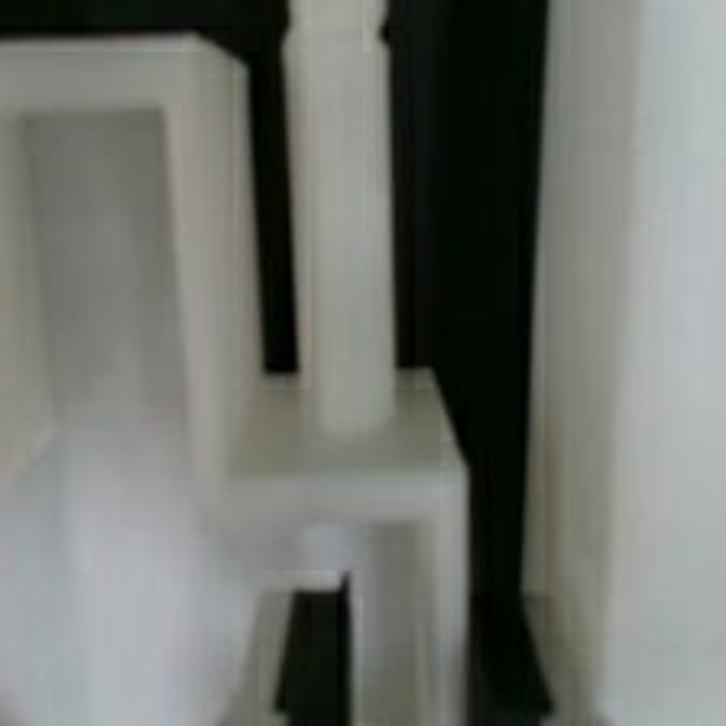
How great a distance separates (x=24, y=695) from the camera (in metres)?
0.097

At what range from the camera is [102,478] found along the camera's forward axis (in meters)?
0.092

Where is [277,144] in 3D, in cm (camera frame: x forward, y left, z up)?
(8.5, 1.5, 2.0)

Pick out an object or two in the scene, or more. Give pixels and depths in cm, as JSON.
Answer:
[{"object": "round post", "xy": [335, 179], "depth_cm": 7.1}, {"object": "square block", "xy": [345, 461], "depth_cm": 6.9}]

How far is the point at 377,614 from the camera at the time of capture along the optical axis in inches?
3.85

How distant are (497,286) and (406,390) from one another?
1.9 cm

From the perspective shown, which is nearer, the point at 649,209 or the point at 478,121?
the point at 649,209

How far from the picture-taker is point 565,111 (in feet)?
0.258

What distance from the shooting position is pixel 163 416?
0.299 feet

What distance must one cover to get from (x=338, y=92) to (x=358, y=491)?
3.0 centimetres

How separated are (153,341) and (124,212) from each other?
0.013 metres

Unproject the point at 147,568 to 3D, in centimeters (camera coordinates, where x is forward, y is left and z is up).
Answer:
(9.5, 4.1, -2.2)

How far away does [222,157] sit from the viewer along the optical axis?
0.230 feet

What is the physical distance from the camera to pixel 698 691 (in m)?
0.072

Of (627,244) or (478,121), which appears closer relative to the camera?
(627,244)

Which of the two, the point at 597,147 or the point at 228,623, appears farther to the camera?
the point at 228,623

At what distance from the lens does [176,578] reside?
9.5 centimetres

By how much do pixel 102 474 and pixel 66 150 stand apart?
0.032 meters
